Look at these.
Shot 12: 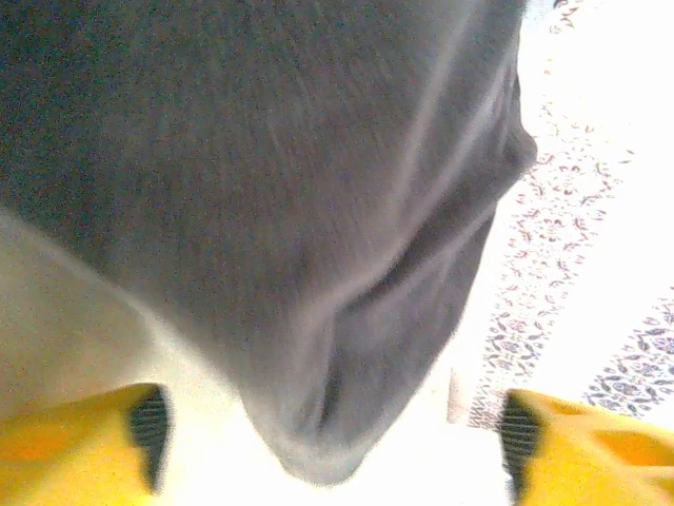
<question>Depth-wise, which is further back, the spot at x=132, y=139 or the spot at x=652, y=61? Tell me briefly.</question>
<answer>The spot at x=652, y=61 lies farther out.</answer>
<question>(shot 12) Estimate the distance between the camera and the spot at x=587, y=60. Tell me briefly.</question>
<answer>Somewhere near 247 mm.</answer>
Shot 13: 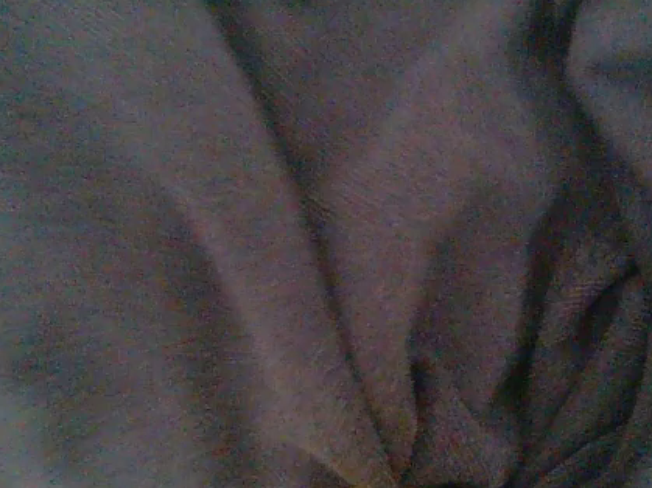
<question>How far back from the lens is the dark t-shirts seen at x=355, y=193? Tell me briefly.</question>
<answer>The depth is 99 mm.</answer>
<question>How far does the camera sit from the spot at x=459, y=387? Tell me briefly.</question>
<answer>96 mm, roughly.</answer>
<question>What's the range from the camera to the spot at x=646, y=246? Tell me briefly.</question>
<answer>89 mm from the camera.</answer>
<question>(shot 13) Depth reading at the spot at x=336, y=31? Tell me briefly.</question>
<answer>It's about 104 mm away.</answer>
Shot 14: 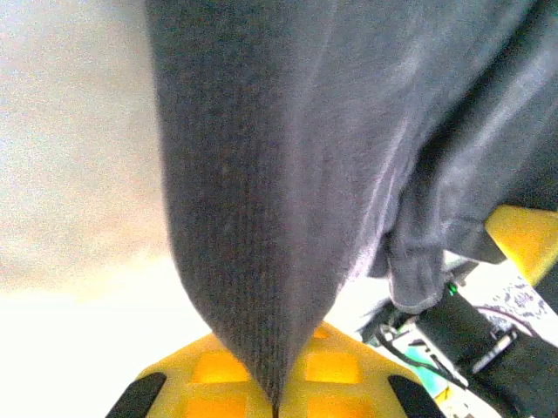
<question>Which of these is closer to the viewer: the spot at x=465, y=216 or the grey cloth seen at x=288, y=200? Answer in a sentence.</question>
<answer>It looks like the grey cloth seen at x=288, y=200 is nearer.</answer>
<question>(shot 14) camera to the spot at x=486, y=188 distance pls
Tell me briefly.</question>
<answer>It's about 165 mm away.</answer>
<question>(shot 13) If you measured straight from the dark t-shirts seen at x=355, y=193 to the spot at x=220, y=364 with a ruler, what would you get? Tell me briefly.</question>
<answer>Looks like 37 mm.</answer>
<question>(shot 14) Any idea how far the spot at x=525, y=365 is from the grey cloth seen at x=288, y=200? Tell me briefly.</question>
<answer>About 333 mm.</answer>
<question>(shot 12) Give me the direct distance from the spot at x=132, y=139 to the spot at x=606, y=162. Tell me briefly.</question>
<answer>Estimated: 316 mm.</answer>
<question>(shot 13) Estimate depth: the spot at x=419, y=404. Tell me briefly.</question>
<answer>The depth is 94 mm.</answer>
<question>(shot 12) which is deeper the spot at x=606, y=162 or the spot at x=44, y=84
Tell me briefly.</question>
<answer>The spot at x=606, y=162 sits farther back.</answer>
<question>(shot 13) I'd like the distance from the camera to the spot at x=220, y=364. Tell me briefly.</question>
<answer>The spot at x=220, y=364 sits about 104 mm away.</answer>
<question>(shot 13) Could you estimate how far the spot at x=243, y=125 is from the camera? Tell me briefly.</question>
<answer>I'd estimate 102 mm.</answer>
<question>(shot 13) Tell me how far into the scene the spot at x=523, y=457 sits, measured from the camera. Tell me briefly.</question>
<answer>About 92 mm from the camera.</answer>
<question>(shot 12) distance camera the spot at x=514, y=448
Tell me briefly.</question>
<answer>89 mm or so.</answer>
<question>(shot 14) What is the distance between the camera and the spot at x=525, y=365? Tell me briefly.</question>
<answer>About 292 mm.</answer>
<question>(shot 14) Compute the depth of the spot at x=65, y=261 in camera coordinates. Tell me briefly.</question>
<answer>Its depth is about 72 mm.</answer>
